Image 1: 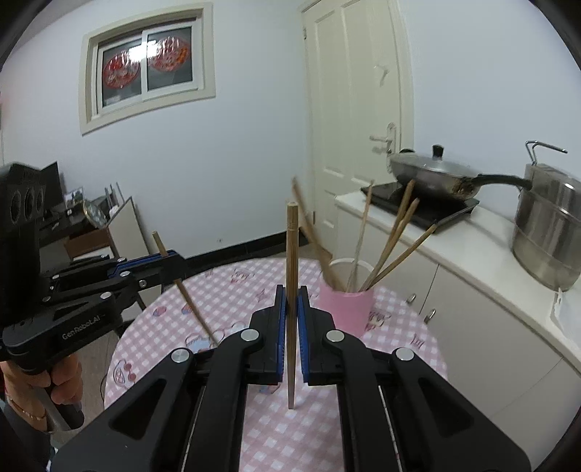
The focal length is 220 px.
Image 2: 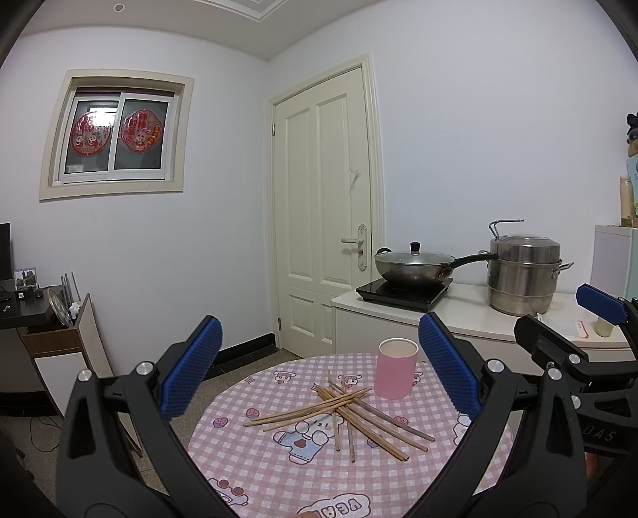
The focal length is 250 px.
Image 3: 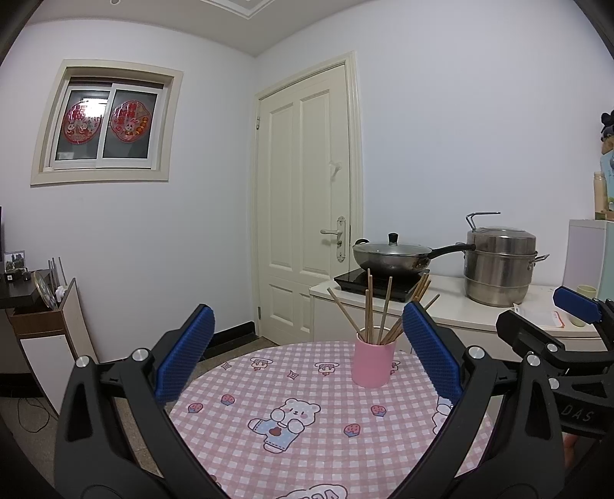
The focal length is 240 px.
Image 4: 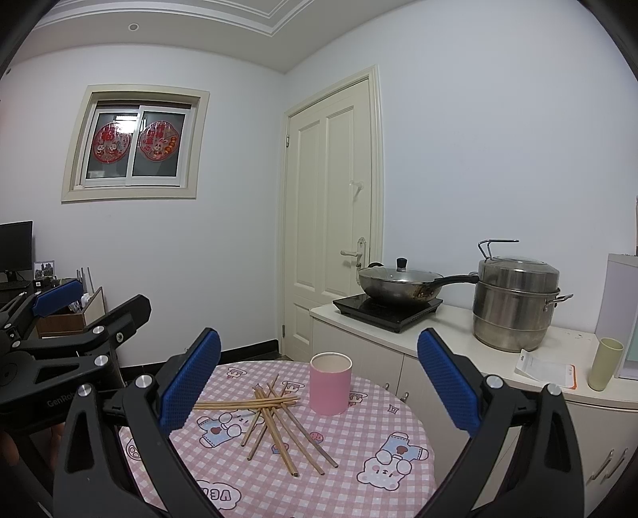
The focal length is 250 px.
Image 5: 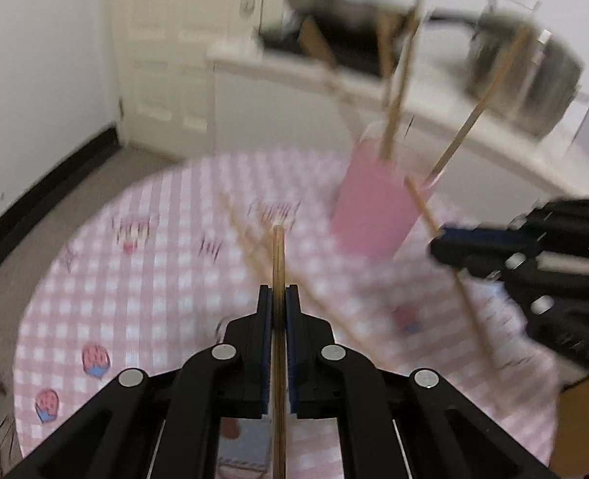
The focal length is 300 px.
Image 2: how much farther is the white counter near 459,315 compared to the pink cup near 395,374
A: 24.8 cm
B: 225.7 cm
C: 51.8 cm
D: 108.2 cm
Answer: A
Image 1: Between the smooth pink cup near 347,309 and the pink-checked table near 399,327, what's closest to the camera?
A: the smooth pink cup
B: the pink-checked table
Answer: A
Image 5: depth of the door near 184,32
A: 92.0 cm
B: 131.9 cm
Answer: A
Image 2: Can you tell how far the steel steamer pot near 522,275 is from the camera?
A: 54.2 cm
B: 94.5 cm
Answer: A
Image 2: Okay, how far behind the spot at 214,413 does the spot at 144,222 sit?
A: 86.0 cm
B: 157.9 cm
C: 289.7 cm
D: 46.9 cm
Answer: A
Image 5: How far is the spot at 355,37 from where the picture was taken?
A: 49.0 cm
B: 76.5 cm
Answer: A
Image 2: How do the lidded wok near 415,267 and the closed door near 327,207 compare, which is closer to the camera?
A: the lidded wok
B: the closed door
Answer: A
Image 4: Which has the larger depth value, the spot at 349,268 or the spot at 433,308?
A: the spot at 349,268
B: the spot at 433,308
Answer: A
